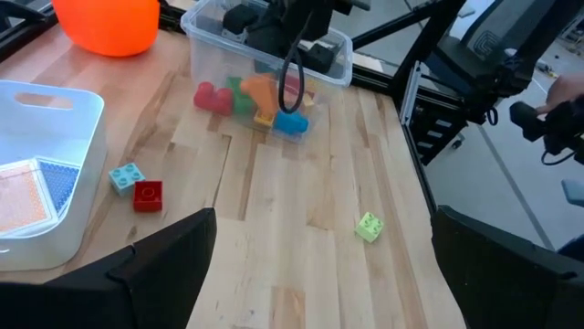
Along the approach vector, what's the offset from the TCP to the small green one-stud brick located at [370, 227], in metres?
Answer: 0.283m
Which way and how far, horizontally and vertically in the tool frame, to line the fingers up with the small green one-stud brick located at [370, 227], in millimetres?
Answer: 100mm to the right, 176mm down
